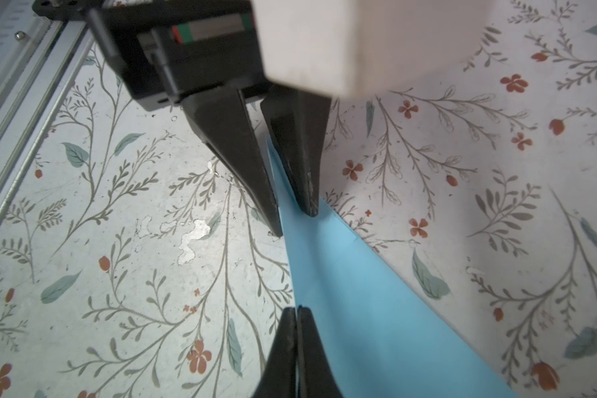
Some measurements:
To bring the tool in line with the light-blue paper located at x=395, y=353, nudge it right.
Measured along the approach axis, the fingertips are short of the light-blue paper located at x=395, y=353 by 0.3 in.
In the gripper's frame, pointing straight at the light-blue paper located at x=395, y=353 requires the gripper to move down.
